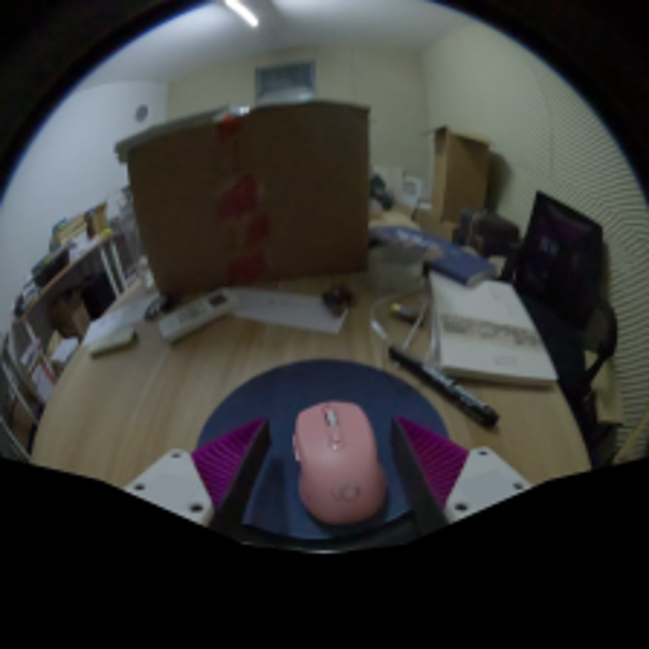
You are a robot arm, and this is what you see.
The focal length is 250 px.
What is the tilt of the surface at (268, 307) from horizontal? 1 degree
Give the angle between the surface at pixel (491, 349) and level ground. 0 degrees
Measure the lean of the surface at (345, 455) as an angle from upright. 88 degrees
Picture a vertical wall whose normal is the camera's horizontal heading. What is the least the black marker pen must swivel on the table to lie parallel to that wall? 50 degrees
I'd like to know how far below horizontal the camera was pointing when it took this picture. 37 degrees
